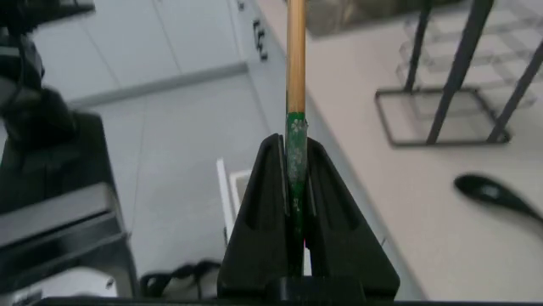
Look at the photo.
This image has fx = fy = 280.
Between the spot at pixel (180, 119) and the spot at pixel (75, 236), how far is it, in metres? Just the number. 1.462
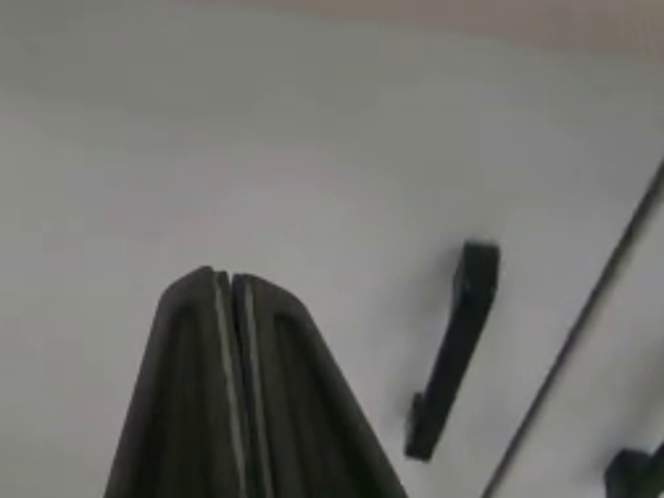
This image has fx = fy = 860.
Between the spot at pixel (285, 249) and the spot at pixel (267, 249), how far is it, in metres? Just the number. 0.007
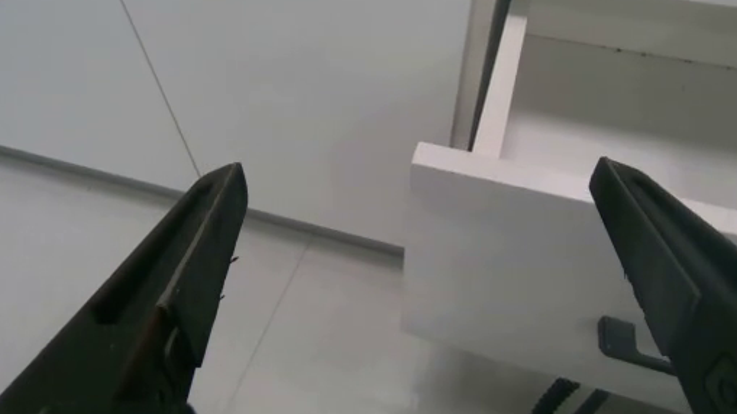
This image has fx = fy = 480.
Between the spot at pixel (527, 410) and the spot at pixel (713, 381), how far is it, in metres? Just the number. 0.678
